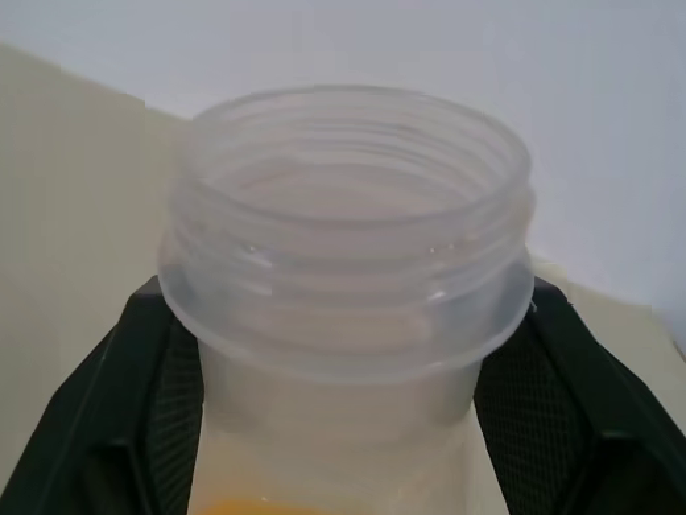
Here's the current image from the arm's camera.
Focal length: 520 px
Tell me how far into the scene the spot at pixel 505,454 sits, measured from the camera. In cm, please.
Around 7.5 centimetres.

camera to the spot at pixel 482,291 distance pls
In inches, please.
It's 3.0 inches away.

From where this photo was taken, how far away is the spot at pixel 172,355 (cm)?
Its depth is about 6.4 centimetres.

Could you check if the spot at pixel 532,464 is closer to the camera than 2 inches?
No.

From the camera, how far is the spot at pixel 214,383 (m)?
Somewhere near 0.072 metres.

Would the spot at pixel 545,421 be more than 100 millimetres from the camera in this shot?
No.

